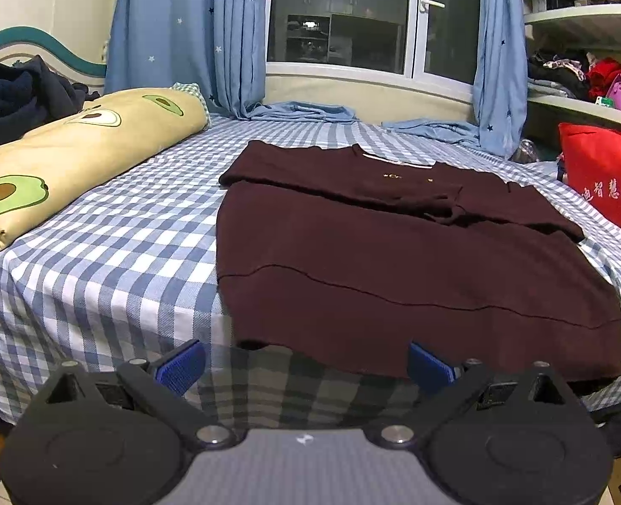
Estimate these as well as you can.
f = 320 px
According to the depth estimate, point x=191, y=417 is 2.4 inches from the camera.
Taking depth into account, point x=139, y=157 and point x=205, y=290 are 20.3 inches apart.
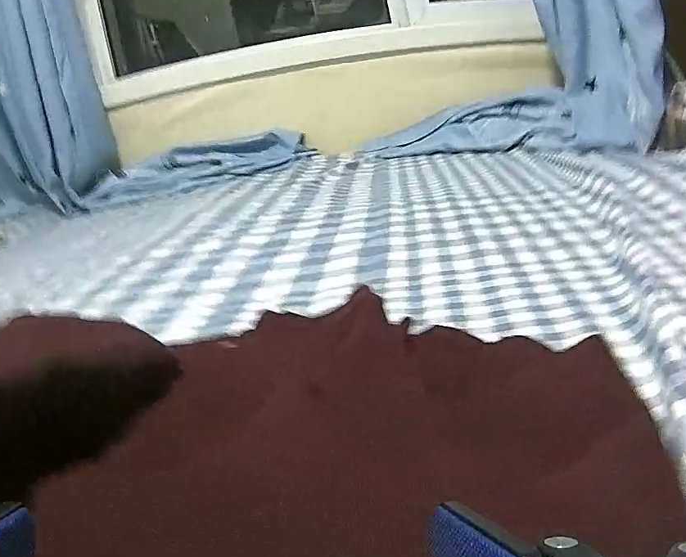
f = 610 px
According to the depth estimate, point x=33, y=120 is 52.2 inches from the camera.
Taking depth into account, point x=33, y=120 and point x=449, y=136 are 38.6 inches apart.
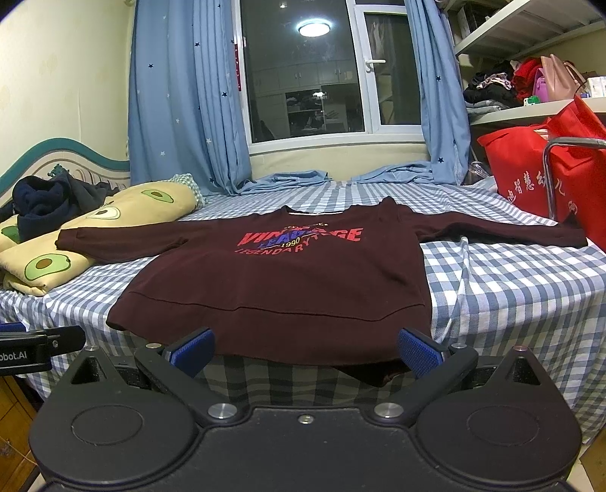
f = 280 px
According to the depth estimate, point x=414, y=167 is 59.3 inches from the camera.
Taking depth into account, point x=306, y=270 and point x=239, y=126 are 59.0 inches apart.
